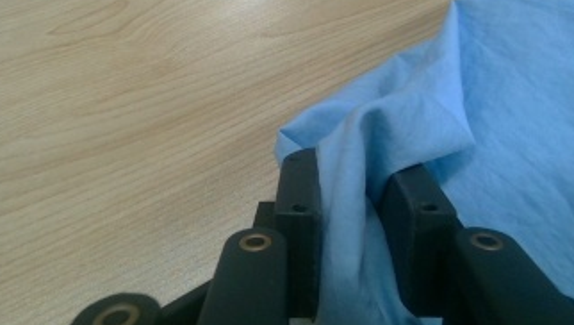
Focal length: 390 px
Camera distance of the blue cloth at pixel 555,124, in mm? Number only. 125
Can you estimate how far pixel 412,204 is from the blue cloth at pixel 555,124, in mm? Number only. 85
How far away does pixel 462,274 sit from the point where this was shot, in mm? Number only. 64
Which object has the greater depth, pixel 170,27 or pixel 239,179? pixel 170,27
